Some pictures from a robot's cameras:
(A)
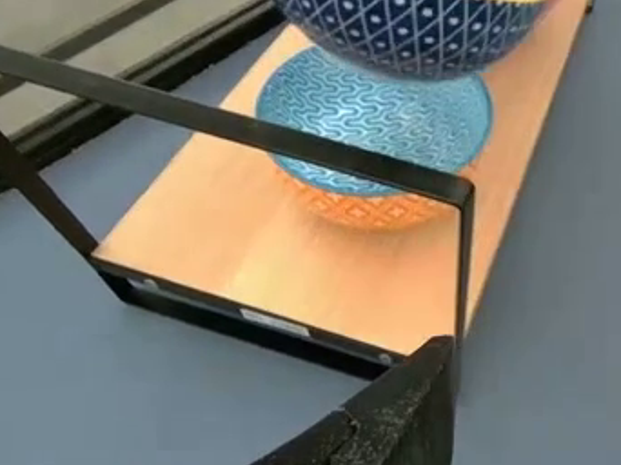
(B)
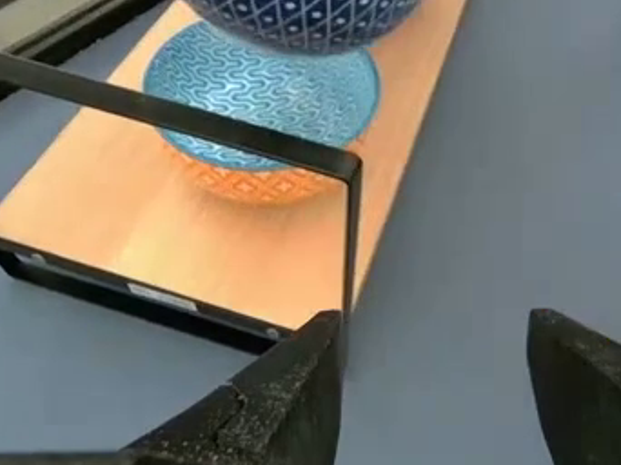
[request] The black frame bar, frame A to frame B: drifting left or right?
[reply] left
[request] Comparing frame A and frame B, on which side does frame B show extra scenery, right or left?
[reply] right
